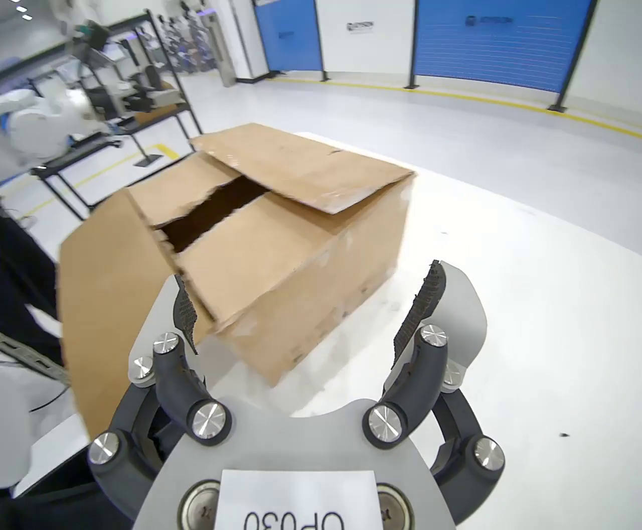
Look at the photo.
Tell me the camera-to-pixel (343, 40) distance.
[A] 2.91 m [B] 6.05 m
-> [A]
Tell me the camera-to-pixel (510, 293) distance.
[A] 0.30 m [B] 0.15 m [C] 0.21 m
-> [A]
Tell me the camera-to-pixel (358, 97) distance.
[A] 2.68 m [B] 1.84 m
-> [A]
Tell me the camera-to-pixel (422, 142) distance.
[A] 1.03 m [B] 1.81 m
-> [B]
